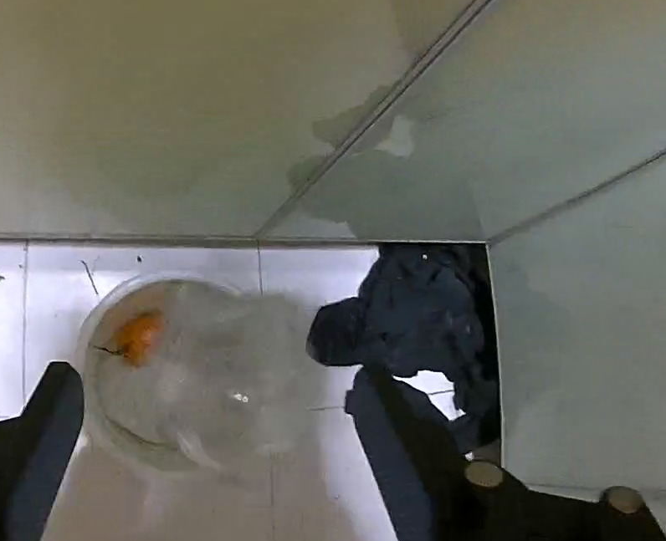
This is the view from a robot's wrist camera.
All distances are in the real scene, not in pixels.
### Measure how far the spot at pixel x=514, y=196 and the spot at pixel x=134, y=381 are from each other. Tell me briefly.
Somewhere around 45.4 cm.

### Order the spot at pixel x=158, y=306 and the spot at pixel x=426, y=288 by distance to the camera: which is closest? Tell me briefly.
The spot at pixel x=158, y=306 is closer to the camera.

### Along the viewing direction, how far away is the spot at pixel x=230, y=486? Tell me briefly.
The camera is 54.5 cm from the spot at pixel x=230, y=486.

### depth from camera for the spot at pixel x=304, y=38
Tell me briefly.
The spot at pixel x=304, y=38 sits about 23.6 cm away.

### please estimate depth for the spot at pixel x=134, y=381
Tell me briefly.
Close to 51.5 cm.

